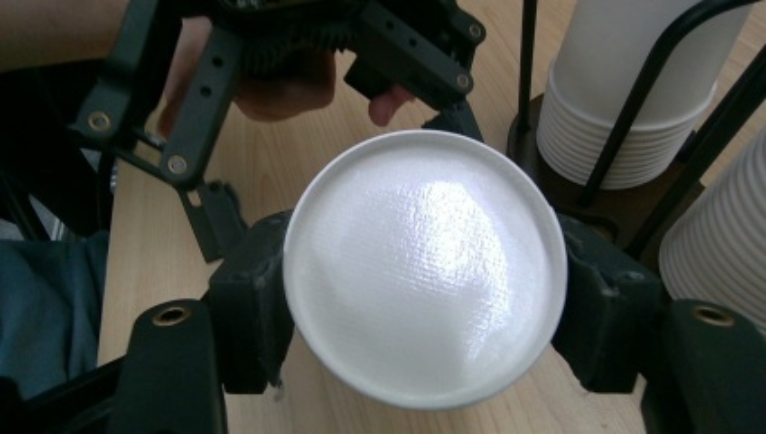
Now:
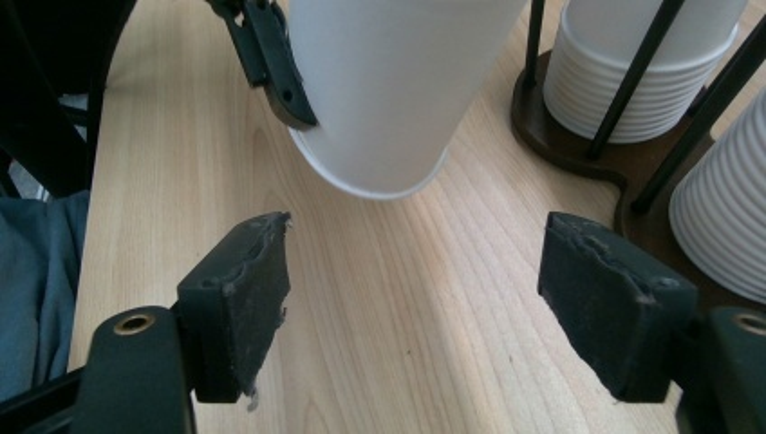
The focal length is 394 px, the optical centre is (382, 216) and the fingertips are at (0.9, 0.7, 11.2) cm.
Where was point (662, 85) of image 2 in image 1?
[646, 142]
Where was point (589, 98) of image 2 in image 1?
[579, 150]
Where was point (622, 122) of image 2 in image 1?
[611, 172]
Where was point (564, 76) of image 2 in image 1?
[555, 128]
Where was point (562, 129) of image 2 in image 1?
[556, 175]
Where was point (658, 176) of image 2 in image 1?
[648, 224]
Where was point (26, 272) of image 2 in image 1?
[52, 320]
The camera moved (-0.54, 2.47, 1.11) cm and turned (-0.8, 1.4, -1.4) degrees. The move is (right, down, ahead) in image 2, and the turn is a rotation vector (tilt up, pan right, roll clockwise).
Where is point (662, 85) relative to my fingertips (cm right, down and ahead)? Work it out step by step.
In image 1: (646, 142)
Lens distortion: small
With the camera's turn undone = (646, 142) rotated by (0.8, -1.4, 1.4) degrees = (635, 144)
Parallax in y = 144 - 85 = 59 px
Pixels from centre = 144 - 216 = -72 px
Depth = (focal length * move down - pixels from centre * move ahead) / parallax = (394 * 2.47 - (-72) * 1.11) / 59 = (973.18 - (-79.92)) / 59 = 1053.1 / 59 = 17.8 cm
Right of the camera ~ 12.8 cm
Down from the camera ~ -6.0 cm
From the fingertips = (right, down, depth) - fingertips = (12.8, -6.0, 17.8) - (0.9, 0.7, 11.2) = (11.9, -6.7, 6.6) cm
Is that point where the fingertips would close? no
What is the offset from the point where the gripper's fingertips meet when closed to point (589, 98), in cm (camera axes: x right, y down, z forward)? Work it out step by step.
In image 1: (579, 150)
Lens distortion: small
With the camera's turn undone = (579, 150) rotated by (0.8, -1.4, 1.4) degrees = (569, 150)
Parallax in y = 150 - 98 = 52 px
Pixels from centre = 150 - 216 = -66 px
Depth = (focal length * move down - pixels from centre * move ahead) / parallax = (394 * 2.47 - (-66) * 1.11) / 52 = (973.18 - (-73.26)) / 52 = 1046.44 / 52 = 20.1 cm
Right of the camera = (x - centre x) * depth / focal length = (589 - 382) * 20.1 / 394 = 10.6 cm
Down from the camera = (y - centre y) * depth / focal length = (98 - 216) * 20.1 / 394 = -6.0 cm
From the fingertips = (right, down, depth) - fingertips = (10.6, -6.0, 20.1) - (0.9, 0.7, 11.2) = (9.7, -6.7, 8.9) cm
Is that point where the fingertips would close? no
